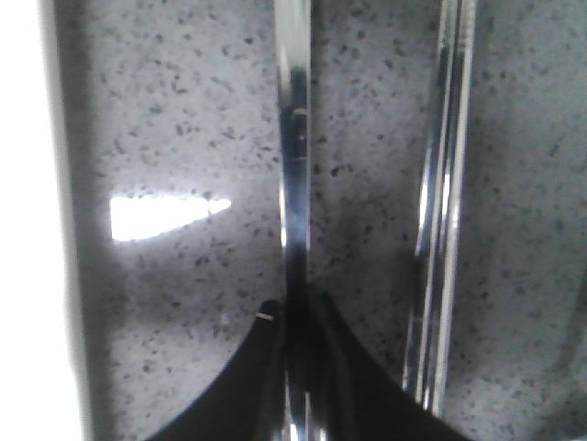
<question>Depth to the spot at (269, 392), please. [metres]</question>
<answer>approx. 0.075 metres</answer>
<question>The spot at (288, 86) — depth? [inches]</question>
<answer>approx. 4.4 inches</answer>
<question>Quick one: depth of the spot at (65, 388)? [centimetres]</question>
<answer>approx. 12.9 centimetres</answer>
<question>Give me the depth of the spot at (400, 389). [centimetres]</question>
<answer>approx. 7.4 centimetres</answer>
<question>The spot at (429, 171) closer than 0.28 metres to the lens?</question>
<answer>yes</answer>
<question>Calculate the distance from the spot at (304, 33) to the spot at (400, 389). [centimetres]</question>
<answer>approx. 8.1 centimetres</answer>
